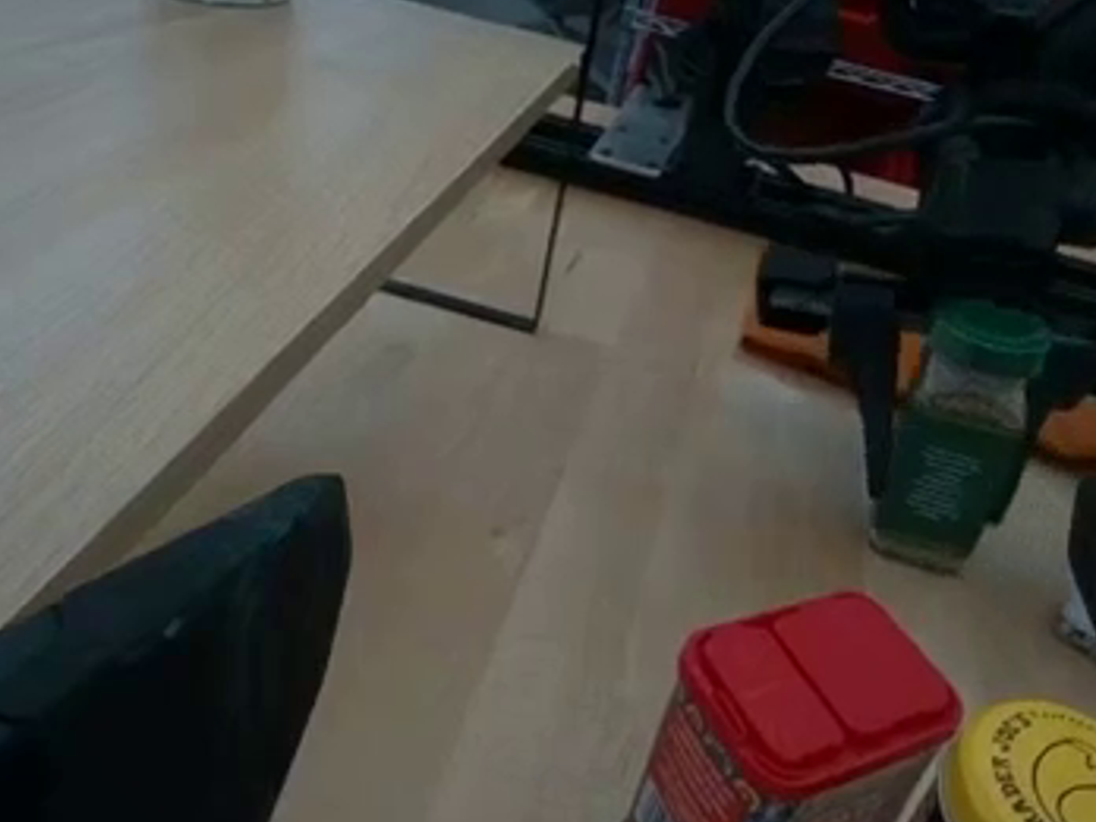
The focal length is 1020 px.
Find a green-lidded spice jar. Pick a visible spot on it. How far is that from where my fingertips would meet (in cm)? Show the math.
Where the fingertips would meet: pixel (718, 528), depth ≈ 11.0 cm
Green-lidded spice jar: pixel (965, 417), depth ≈ 39.7 cm
Ahead = object depth - fingertip depth = 39.7 - 11.0 = 28.7 cm
Right of the fingertips ≈ 12.3 cm
Down from the fingertips ≈ 0.7 cm
Straight-line distance = √(ahead² + right² + down²) = √(28.7² + 12.3² + 0.7²) = 31.2 cm
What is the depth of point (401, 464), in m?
0.42
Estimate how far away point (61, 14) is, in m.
0.35
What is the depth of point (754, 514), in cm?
43.8
